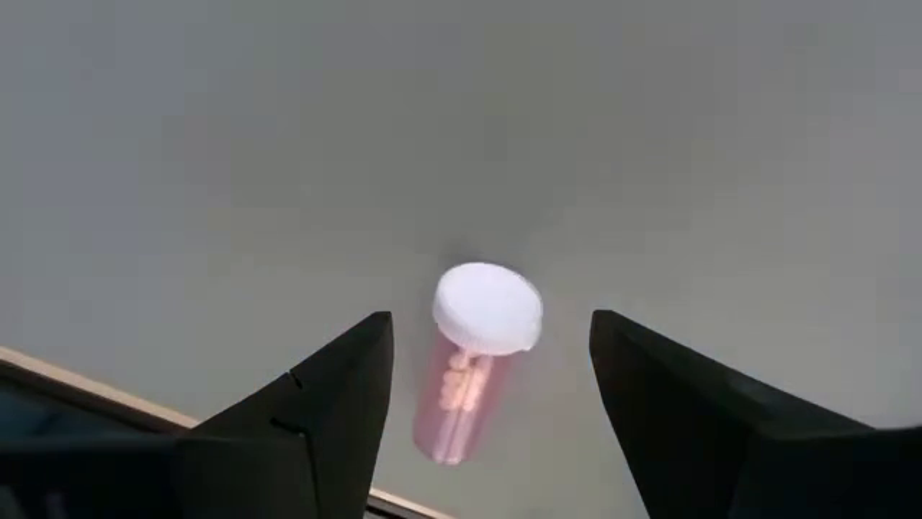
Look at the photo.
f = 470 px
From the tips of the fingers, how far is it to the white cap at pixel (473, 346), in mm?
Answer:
About 8 millimeters.
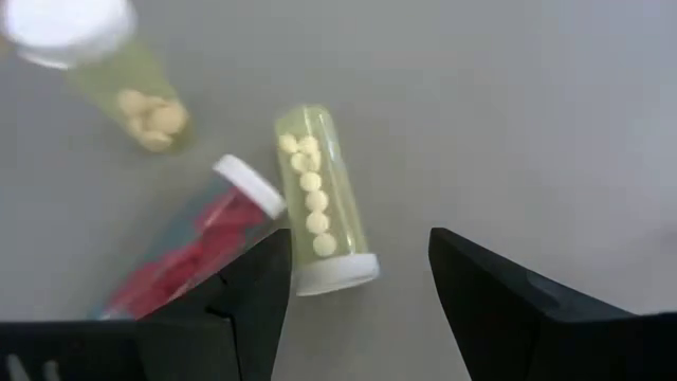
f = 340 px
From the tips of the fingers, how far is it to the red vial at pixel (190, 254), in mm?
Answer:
About 56 millimeters.
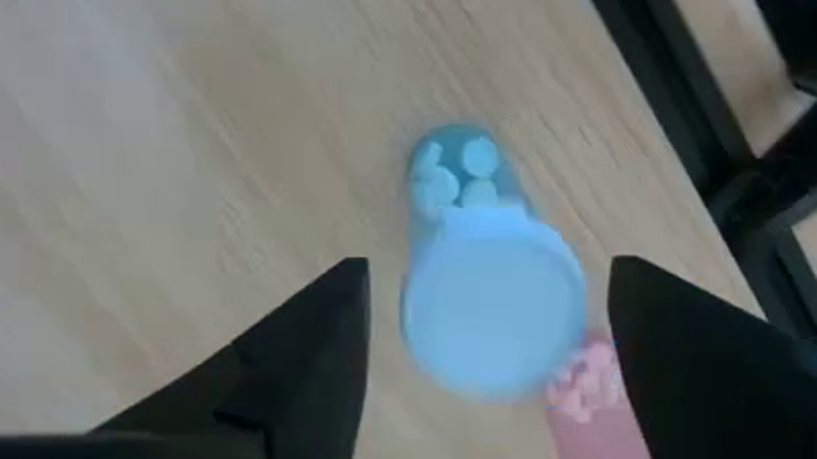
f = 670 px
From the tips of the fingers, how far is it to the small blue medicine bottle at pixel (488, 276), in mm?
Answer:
About 18 millimeters.
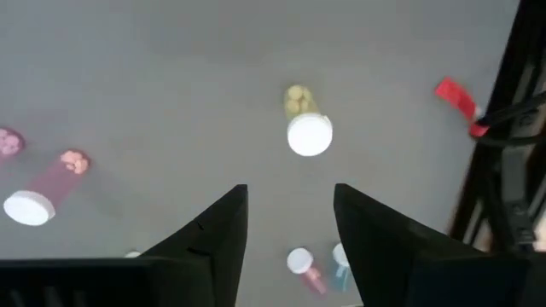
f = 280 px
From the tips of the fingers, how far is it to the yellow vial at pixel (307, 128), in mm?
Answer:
About 59 millimeters.
